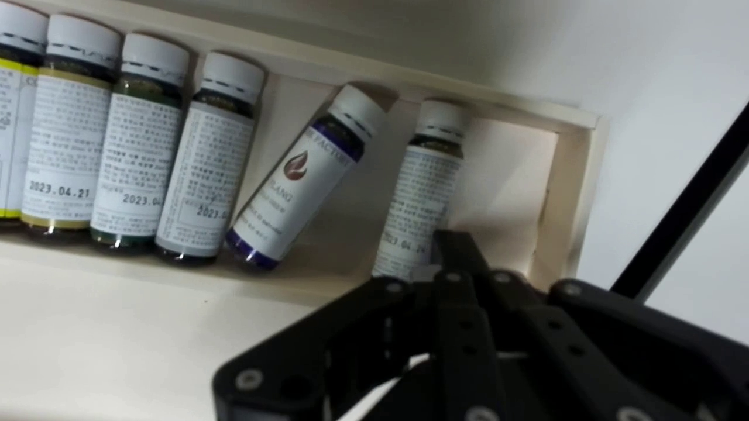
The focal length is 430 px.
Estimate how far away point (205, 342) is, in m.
0.184
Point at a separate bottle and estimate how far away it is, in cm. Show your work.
Position in the image: (425, 186)
Opposite edges: (396, 185), (448, 200)
Apparent size = √((448 − 396)² + (200 − 185)²) = 54 px
Real size ≈ 2.1 cm
Distance from the camera = focal length × real size ÷ apparent size = 430 × 2.1 ÷ 54 = 16.7 cm
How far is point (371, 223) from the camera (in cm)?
18.5
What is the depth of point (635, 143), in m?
0.195
